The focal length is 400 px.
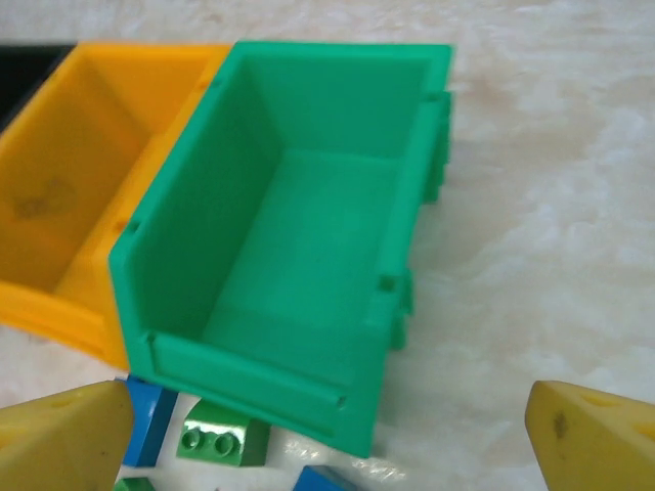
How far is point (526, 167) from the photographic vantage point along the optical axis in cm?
23.7

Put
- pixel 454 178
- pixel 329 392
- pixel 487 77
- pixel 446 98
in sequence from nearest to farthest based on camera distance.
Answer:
pixel 329 392, pixel 446 98, pixel 454 178, pixel 487 77

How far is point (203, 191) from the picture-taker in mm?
204

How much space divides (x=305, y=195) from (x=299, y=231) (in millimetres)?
27

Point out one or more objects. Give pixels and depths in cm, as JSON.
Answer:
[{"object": "orange-yellow bin", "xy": [61, 184], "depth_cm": 25.9}]

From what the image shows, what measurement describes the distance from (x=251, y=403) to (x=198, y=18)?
0.381 meters

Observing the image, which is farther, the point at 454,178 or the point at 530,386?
the point at 454,178

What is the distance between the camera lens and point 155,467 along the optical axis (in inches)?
8.01

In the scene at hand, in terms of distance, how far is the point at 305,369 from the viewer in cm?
20.6

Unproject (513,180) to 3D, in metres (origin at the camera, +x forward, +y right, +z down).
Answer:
(0.235, 0.109, -0.041)

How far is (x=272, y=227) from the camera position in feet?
0.827

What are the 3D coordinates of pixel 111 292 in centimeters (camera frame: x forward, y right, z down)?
(17.8, -9.6, 1.9)

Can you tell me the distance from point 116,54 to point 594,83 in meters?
0.304

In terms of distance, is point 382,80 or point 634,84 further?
point 634,84

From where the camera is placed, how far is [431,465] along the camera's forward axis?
0.178 meters

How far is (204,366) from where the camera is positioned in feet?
0.591

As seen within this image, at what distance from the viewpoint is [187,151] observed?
19.0 cm

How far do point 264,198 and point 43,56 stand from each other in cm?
18.3
